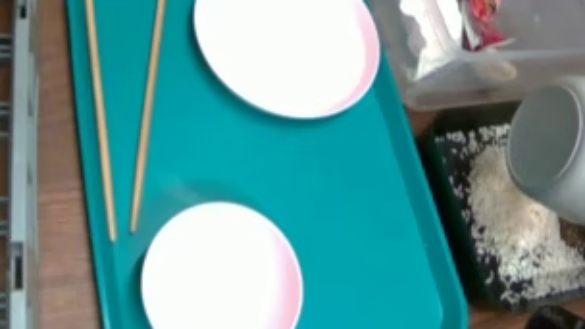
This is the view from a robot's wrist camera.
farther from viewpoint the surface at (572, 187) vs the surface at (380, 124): The surface at (380, 124).
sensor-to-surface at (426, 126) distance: 63 cm.
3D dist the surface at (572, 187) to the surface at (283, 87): 25 cm.
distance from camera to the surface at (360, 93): 60 cm.
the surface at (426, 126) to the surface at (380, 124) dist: 5 cm.
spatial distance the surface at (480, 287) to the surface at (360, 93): 20 cm.
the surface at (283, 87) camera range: 59 cm.
